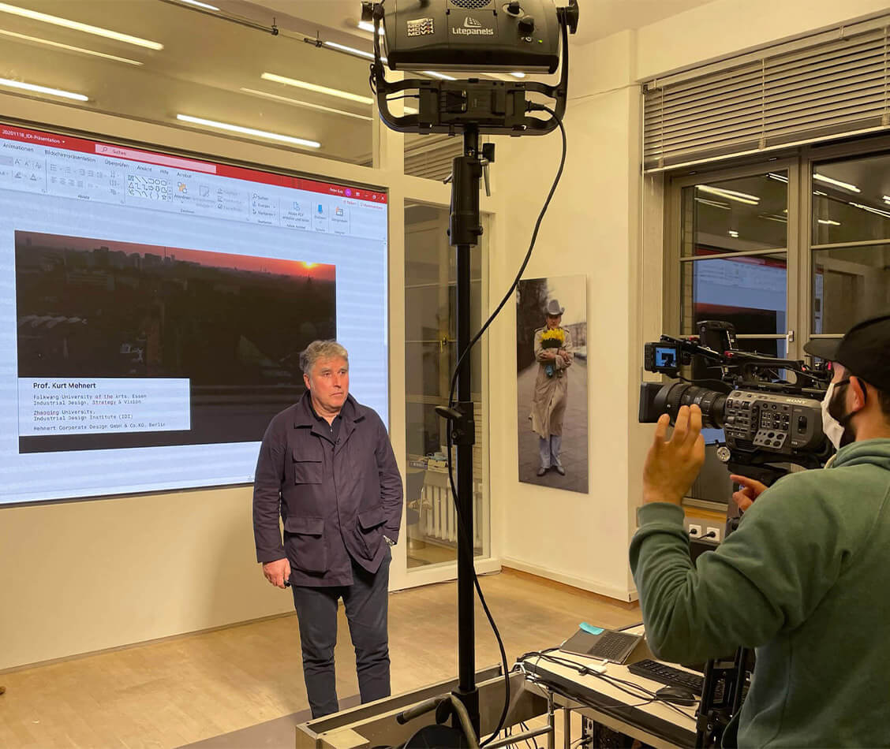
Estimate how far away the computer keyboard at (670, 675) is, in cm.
171.8
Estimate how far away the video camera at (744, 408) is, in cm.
137.1
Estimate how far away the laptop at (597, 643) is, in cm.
187.5
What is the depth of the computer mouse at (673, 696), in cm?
160.7
